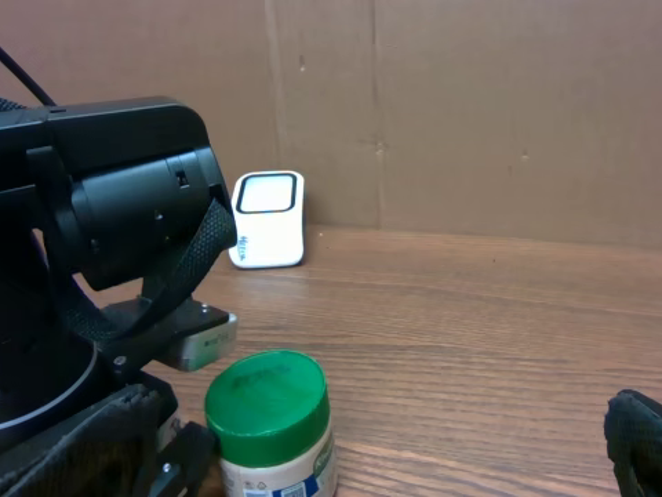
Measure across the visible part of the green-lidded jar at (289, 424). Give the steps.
Physical size ~ 6.2 cm
Endpoints: (211, 433), (332, 420)
Size in the image = sqrt((332 - 211)**2 + (433 - 420)**2) = 122 px
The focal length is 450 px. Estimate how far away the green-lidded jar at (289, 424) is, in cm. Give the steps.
Depth = focal length * physical size / size in the image = 450 * 6.2 / 122 = 22.9 cm
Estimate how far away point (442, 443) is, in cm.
31.1
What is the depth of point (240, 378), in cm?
25.4
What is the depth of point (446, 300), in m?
0.48
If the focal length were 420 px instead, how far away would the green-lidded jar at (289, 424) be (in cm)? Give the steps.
Depth = focal length * physical size / size in the image = 420 * 6.2 / 122 = 21.3 cm
